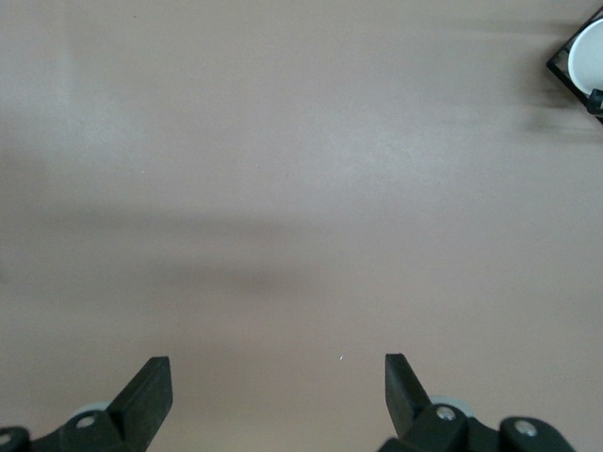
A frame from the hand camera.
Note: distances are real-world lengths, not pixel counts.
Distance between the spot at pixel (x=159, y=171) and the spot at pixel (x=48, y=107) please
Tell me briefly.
approx 0.203m
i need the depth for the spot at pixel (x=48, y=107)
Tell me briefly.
0.575m, roughly.
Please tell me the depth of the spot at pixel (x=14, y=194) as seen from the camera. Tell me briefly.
Looks like 0.597m.
